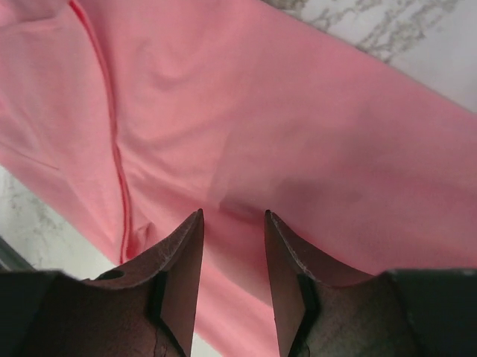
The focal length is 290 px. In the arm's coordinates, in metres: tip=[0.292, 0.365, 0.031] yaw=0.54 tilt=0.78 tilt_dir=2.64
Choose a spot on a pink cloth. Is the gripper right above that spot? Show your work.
Pink cloth: at (150, 111)
Going straight down, the gripper lands at: (246, 210)
Error right in the image ~ -0.063 m
Error up in the image ~ 0.055 m
Image right, in the arm's axes = (cos(yaw), sin(yaw)) = (cos(0.54), sin(0.54)) = (0.858, 0.514)
Image up, in the arm's axes = (-sin(yaw), cos(yaw)) = (-0.514, 0.858)
Move = error right * image right + error up * image up = -0.063 * (0.858, 0.514) + 0.055 * (-0.514, 0.858) = (-0.082, 0.015) m
Goal = tip + move = (0.292, 0.365) + (-0.082, 0.015) = (0.210, 0.380) m
Distance to move = sqrt((-0.082)**2 + 0.015**2) = 0.083 m
Lined up (within 0.02 m)? 0.083 >= 0.02, so no
